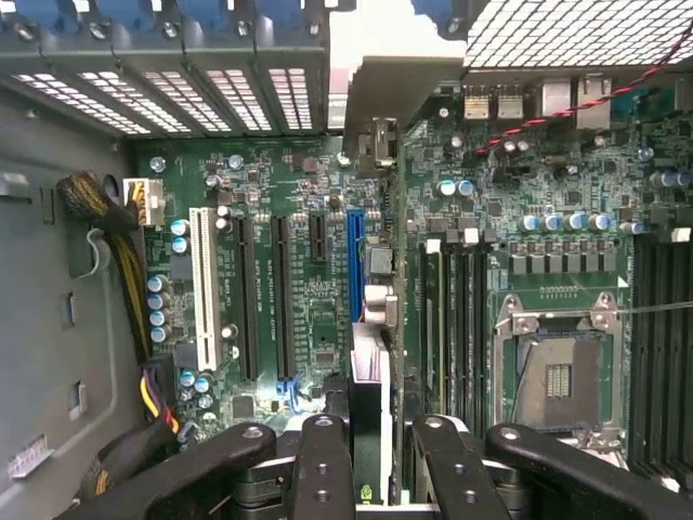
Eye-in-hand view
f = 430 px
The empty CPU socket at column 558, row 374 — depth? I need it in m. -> 0.245
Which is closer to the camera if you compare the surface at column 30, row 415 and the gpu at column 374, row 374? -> gpu at column 374, row 374
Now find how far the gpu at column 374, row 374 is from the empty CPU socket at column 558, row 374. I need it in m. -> 0.170
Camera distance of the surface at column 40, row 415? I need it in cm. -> 15.6
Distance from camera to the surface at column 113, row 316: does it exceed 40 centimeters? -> no
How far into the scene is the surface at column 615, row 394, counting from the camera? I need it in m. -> 0.248
